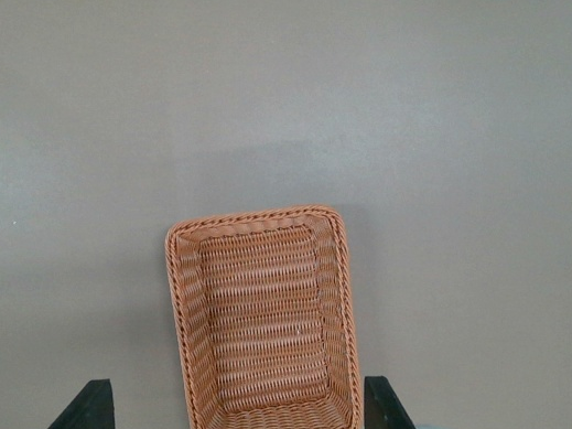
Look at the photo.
the dark basket @ <261, 332> ↔ the surface at <462, 165> distance: 38.7 centimetres
the surface at <484, 41> range from camera: 62.8 centimetres
the dark basket @ <261, 332> distance from lens: 64.1 centimetres
the surface at <117, 399> distance from the surface at <301, 323>: 31.1 centimetres
the surface at <462, 165> depth (from camera): 63.7 centimetres
